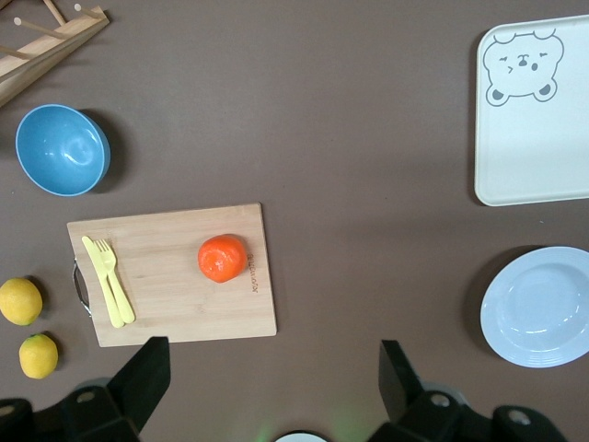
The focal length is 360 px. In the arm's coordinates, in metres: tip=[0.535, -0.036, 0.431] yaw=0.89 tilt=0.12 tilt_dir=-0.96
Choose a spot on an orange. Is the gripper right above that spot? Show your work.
Orange: pixel (222, 253)
Going straight down, the gripper lands at: (299, 208)
Gap right in the image ≈ -0.114 m
Gap up in the image ≈ -0.053 m
Image right, in the arm's axes = (cos(yaw), sin(yaw)) = (cos(0.89), sin(0.89)) = (0.629, 0.777)
Image up, in the arm's axes = (-sin(yaw), cos(yaw)) = (-0.777, 0.629)
Move = gap right × image right + gap up × image up = -0.114 × (0.629, 0.777) + (-0.053) × (-0.777, 0.629) = (-0.031, -0.122) m
New position = tip + move = (0.535, -0.036) + (-0.031, -0.122) = (0.504, -0.158) m
Distance to move = √((-0.031)² + (-0.122)²) = 0.126 m
Lined up (within 0.02 m)? 0.126 ≥ 0.02, so no
